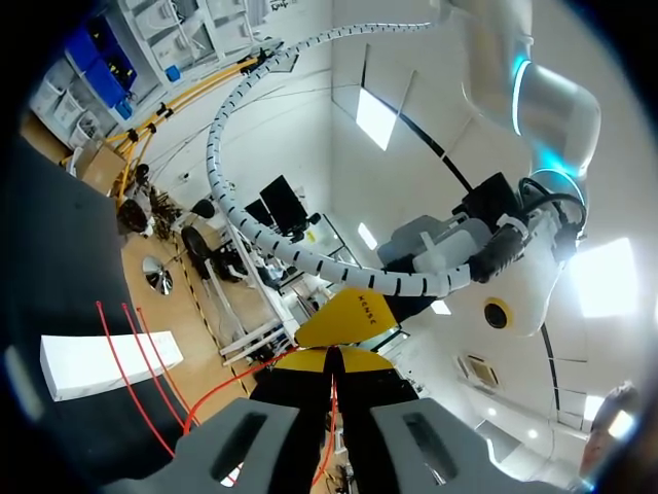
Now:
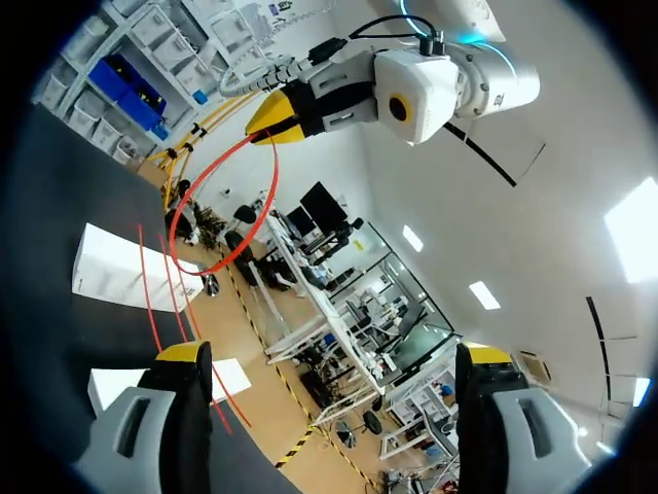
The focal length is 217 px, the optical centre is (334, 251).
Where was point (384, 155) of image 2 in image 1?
[350, 153]
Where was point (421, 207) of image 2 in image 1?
[380, 209]
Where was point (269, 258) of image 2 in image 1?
[223, 250]
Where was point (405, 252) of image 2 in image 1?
[357, 247]
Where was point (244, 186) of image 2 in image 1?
[204, 172]
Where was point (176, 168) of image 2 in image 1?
[136, 150]
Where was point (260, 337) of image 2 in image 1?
[214, 336]
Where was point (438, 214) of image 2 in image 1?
[398, 219]
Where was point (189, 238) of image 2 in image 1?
[144, 230]
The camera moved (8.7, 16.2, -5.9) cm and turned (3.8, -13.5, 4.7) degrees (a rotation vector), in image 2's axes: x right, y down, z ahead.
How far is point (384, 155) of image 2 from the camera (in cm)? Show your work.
Same point in image 1: (350, 153)
Lens distortion: too large to triangulate
Depth ≈ 325.4 cm
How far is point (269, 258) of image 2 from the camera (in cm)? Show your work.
Same point in image 1: (223, 250)
Lens distortion: too large to triangulate
Depth ≈ 322.7 cm
